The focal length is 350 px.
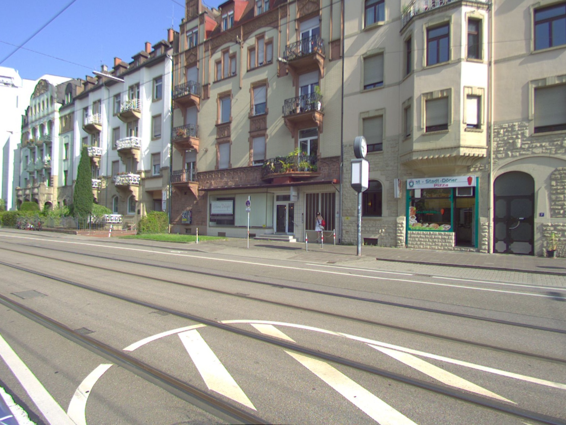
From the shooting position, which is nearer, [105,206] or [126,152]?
[126,152]

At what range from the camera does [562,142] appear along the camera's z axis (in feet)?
50.2

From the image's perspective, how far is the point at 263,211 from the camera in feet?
79.8

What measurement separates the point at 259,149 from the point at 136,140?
14.7m

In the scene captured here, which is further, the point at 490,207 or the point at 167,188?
the point at 167,188

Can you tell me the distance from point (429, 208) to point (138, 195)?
25.1 meters

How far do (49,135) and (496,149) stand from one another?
171 feet

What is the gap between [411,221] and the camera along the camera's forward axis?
18506mm

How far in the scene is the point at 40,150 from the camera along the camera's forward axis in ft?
156

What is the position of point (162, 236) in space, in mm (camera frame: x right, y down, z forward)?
(-9209, 1779, 26267)

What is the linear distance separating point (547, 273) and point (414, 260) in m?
4.09

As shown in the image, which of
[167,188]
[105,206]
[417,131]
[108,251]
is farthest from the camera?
[105,206]

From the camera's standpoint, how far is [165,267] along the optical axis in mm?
10524

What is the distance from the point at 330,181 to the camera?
20.3 meters

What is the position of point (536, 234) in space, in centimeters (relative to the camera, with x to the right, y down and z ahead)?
(1065, 90, 1576)

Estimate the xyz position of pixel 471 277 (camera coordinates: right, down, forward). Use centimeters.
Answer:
(583, 198, 1150)

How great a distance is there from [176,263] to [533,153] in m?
15.4

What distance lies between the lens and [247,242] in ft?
74.5

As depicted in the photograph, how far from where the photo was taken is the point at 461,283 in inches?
403

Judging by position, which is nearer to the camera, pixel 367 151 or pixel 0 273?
pixel 0 273

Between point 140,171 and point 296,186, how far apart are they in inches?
704

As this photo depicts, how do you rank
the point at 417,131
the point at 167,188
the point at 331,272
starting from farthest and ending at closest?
1. the point at 167,188
2. the point at 417,131
3. the point at 331,272

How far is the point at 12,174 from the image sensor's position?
58002mm
